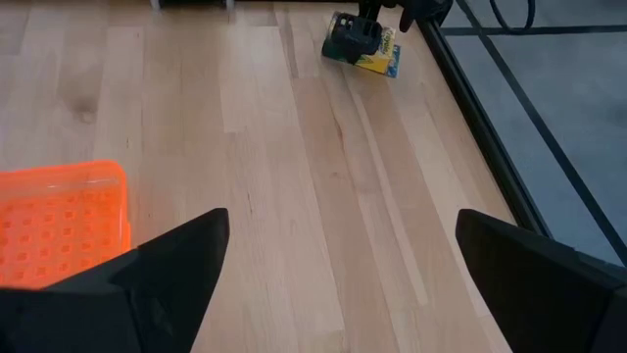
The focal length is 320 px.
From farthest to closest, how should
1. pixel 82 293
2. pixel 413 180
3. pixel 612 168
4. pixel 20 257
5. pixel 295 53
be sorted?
1. pixel 612 168
2. pixel 295 53
3. pixel 413 180
4. pixel 20 257
5. pixel 82 293

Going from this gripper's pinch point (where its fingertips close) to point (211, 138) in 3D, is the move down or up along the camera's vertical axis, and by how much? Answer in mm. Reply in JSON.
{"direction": "up", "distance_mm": 64}

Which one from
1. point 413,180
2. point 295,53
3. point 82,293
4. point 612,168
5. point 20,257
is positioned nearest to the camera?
point 82,293

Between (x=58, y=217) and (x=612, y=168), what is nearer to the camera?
(x=58, y=217)

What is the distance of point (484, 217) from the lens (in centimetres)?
10.0

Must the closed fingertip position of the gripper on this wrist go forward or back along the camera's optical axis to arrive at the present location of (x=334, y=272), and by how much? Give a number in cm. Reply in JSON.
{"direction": "forward", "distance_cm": 21.6}

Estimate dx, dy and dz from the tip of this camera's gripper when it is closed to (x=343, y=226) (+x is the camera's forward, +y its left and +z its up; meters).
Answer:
(0.241, -0.024, -0.035)

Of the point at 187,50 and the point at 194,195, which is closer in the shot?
the point at 194,195

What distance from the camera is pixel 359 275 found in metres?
0.328

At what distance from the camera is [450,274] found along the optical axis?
0.343m

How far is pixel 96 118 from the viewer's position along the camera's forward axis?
365mm

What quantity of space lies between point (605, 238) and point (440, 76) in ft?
5.082

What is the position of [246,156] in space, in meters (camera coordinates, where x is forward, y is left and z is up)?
(0.372, 0.077, 0.024)

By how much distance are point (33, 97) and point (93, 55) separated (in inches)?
3.44

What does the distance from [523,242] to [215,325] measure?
276 mm

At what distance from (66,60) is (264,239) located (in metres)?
0.343

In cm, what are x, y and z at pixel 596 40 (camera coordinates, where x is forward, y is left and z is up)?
(218.4, -197.4, 94.8)

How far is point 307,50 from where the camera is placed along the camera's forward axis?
1.545ft

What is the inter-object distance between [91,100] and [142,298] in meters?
0.402

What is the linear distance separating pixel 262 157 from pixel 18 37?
35.3 cm

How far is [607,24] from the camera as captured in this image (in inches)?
90.60

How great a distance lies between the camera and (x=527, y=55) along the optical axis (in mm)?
1986

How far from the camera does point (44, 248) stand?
0.290 metres

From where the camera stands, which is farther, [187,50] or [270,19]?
[270,19]

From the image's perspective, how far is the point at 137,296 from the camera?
0.208ft

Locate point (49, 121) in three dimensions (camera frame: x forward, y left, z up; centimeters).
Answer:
(35.5, 29.7, 6.3)

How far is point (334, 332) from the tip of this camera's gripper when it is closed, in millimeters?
229
